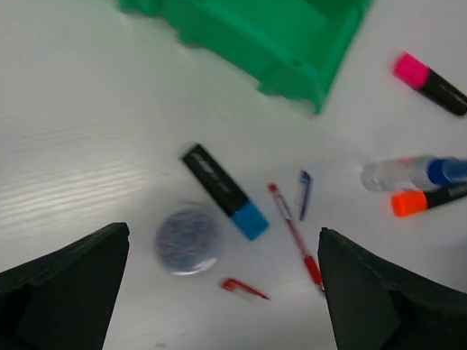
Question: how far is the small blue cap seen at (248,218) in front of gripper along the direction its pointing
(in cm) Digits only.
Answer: 11.4

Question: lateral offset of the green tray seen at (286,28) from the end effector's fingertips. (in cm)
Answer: 5.6 to the right

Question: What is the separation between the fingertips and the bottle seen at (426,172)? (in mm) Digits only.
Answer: 222

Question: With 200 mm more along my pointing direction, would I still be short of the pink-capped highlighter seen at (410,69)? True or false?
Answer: true

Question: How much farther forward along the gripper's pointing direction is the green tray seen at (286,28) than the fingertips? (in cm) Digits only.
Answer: 27.8

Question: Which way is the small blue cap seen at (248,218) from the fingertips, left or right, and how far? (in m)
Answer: 0.017 to the right

